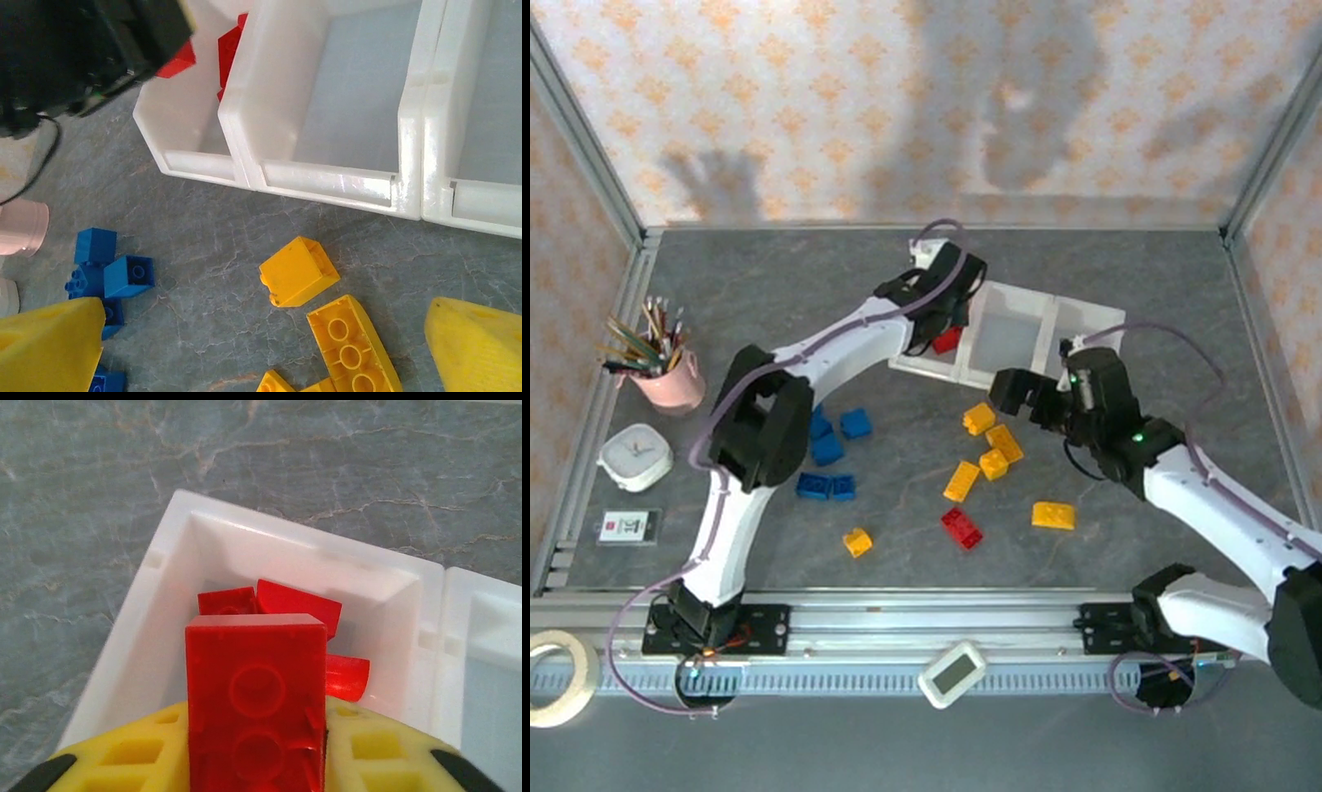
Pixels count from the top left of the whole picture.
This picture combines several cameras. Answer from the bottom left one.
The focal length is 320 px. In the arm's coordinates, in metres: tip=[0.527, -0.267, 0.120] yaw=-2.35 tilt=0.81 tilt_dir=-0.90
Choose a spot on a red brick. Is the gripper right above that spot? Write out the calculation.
Red brick: pixel (255, 701)
Where the gripper would land: (261, 715)
Offset right in the image ≈ -0.004 m
Offset up in the image ≈ 0.002 m
Image right, in the arm's axes = (cos(yaw), sin(yaw)) = (cos(-2.35), sin(-2.35)) = (-0.703, -0.711)
Image up, in the arm's axes = (-sin(yaw), cos(yaw)) = (0.711, -0.703)
Move = offset right × image right + offset up × image up = -0.004 × (-0.703, -0.711) + 0.002 × (0.711, -0.703) = (0.004, 0.001) m
Target = tip + move = (0.527, -0.267) + (0.004, 0.001) = (0.531, -0.266) m
Length of the move = √(0.004² + 0.001²) = 0.004 m
Lined up (within 0.02 m)? 0.004 < 0.02, so yes
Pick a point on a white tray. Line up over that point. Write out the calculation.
White tray: pixel (236, 547)
Where the gripper would land: (261, 715)
Offset right in the image ≈ -0.007 m
Offset up in the image ≈ 0.074 m
Image right, in the arm's axes = (cos(yaw), sin(yaw)) = (cos(-2.35), sin(-2.35)) = (-0.703, -0.711)
Image up, in the arm's axes = (-sin(yaw), cos(yaw)) = (0.711, -0.703)
Move = offset right × image right + offset up × image up = -0.007 × (-0.703, -0.711) + 0.074 × (0.711, -0.703) = (0.058, -0.047) m
Target = tip + move = (0.527, -0.267) + (0.058, -0.047) = (0.585, -0.314) m
Length of the move = √(0.058² + (-0.047)²) = 0.075 m
Lined up before moving (within 0.02 m)? 0.075 ≥ 0.02, so no
